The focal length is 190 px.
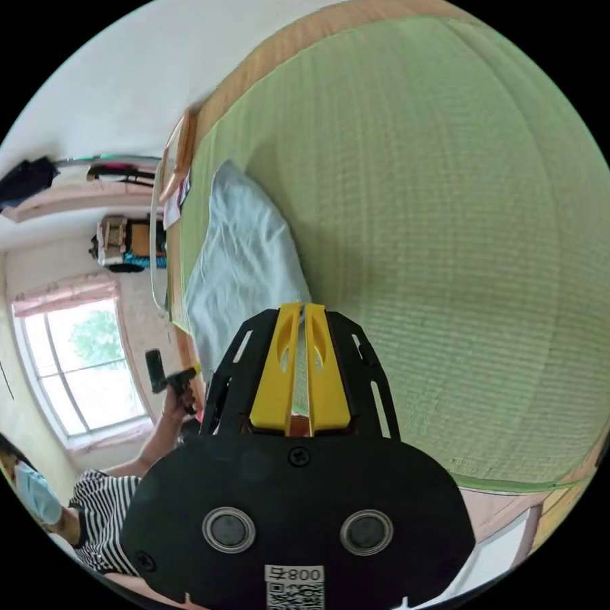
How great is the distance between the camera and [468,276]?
0.511 feet

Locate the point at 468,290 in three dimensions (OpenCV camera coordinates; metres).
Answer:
(0.171, -0.016, 0.157)

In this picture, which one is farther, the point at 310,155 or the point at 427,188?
the point at 310,155

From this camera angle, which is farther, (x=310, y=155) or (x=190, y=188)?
(x=190, y=188)

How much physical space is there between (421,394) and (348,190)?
11.39 inches

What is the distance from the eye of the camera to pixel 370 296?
23.8 centimetres

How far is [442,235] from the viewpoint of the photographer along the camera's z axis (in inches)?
6.66

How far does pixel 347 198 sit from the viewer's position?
0.245 meters

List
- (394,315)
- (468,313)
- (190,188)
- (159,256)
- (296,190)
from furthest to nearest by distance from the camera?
(159,256)
(190,188)
(296,190)
(394,315)
(468,313)

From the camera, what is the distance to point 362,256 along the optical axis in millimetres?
239

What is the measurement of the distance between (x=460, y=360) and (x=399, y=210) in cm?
18.6

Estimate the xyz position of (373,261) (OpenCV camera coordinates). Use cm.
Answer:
(8.5, -5.5, 22.9)

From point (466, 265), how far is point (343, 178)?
0.201m

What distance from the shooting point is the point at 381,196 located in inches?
8.41

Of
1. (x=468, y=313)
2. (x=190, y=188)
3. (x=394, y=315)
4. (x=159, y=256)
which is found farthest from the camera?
(x=159, y=256)

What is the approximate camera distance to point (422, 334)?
0.640 feet

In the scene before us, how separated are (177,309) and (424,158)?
3.822ft

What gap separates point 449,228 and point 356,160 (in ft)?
0.521

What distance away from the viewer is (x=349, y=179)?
238 millimetres

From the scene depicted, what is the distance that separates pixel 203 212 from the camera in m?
0.585

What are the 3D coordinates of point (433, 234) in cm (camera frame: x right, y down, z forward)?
(14.1, -7.7, 17.5)

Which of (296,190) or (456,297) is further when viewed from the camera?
(296,190)

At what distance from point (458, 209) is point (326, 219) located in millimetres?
182
